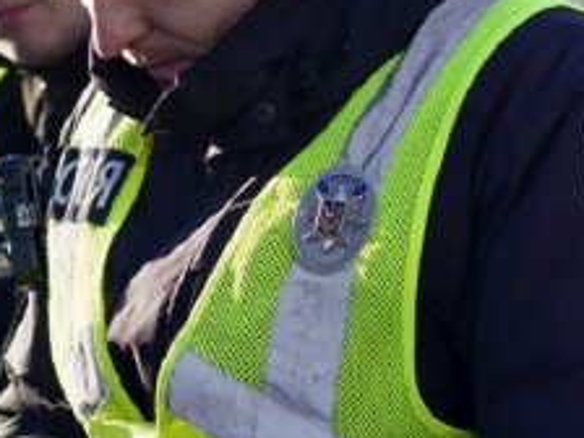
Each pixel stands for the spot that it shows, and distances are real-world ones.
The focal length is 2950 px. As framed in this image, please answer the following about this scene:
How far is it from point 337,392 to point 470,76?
0.93 feet

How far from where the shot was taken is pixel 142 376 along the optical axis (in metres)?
2.58

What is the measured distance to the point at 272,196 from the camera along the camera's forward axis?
2.49 meters

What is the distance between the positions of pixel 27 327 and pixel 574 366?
802 mm

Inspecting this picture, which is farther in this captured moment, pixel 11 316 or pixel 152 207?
pixel 11 316

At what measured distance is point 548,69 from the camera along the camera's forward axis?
8.00 ft

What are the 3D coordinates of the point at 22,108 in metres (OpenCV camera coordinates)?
(-0.36, -0.15, 3.90)

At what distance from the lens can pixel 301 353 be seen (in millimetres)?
2436

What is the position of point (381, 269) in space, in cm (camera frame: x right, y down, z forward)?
(7, 4, 241)

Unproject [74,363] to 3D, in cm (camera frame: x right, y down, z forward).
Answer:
(-20, 13, 270)

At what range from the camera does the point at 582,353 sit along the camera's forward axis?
232 centimetres

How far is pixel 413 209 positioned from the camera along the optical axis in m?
2.41

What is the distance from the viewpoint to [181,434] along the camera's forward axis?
2.54m

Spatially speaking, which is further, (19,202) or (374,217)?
(19,202)

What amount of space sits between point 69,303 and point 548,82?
0.55 metres

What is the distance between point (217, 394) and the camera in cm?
248

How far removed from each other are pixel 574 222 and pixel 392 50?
267 millimetres

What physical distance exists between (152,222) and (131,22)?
0.69ft

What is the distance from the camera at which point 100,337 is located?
8.65 feet

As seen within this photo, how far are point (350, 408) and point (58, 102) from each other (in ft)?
4.61

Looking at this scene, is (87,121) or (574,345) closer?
(574,345)
